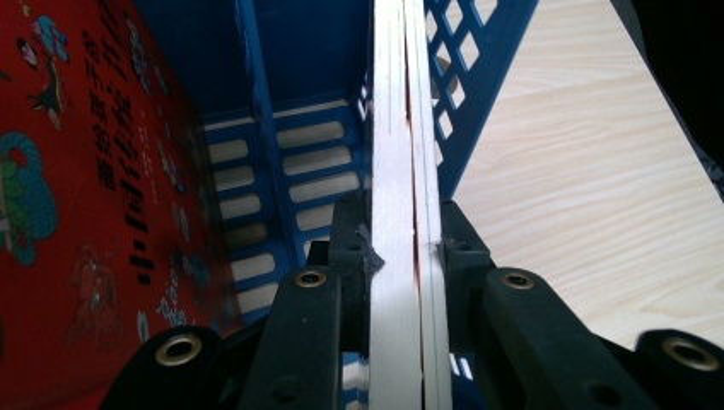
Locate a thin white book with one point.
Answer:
(402, 171)

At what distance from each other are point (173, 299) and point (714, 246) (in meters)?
0.452

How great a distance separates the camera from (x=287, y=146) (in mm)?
309

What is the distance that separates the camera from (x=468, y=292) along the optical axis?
0.258 ft

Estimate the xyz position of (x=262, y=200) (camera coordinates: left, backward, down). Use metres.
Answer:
(0.077, -0.290, -0.002)

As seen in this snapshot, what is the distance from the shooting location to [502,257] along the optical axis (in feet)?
1.021

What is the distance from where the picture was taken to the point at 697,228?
34.8 centimetres

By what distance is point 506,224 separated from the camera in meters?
0.320

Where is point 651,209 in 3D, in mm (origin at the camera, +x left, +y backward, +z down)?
(-275, -346, 5)

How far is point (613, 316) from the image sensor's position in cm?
31.0

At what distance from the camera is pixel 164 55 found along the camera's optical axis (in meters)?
0.225

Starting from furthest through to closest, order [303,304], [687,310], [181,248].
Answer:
[687,310] → [181,248] → [303,304]

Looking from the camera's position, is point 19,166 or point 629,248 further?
point 629,248

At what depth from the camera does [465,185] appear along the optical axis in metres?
0.325

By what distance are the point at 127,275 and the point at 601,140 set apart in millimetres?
405

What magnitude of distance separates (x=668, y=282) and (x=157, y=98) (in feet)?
1.380

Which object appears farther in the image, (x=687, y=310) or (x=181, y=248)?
(x=687, y=310)

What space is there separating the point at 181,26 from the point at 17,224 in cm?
18.7

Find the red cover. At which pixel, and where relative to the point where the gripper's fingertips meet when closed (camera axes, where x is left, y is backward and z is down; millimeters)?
[77, 197], offset (81, 21, -8)
